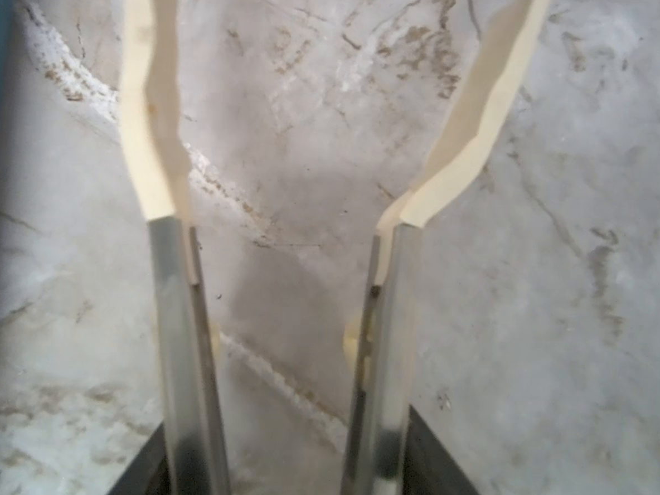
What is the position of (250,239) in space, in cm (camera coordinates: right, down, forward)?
(-2.7, -0.3, 12.2)

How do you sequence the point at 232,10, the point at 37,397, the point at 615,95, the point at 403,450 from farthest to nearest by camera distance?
the point at 615,95, the point at 232,10, the point at 37,397, the point at 403,450

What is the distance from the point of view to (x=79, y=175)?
11.5 cm

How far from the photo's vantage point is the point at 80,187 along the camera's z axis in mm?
115

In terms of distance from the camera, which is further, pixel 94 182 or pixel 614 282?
pixel 614 282

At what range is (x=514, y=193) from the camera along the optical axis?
0.14 m

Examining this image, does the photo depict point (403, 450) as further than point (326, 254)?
No

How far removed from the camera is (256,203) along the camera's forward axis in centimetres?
12.3

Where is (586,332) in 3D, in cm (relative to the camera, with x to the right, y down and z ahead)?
(8.4, 2.5, 13.7)

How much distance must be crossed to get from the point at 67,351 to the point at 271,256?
0.221 feet

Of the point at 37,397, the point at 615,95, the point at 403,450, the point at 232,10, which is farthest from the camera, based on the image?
the point at 615,95

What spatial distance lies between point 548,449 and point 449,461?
7.0cm

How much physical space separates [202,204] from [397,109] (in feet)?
0.25

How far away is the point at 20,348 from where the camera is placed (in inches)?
4.23

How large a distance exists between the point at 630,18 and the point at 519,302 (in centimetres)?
11.8

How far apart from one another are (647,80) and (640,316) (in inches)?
3.30

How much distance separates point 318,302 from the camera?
123mm

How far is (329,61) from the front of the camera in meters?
0.13

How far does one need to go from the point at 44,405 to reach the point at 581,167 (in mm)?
192

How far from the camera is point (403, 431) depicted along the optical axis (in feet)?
0.27

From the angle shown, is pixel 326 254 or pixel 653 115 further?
pixel 653 115

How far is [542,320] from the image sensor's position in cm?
13.5

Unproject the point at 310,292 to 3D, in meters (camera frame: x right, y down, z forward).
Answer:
(-0.007, 0.013, 0.123)
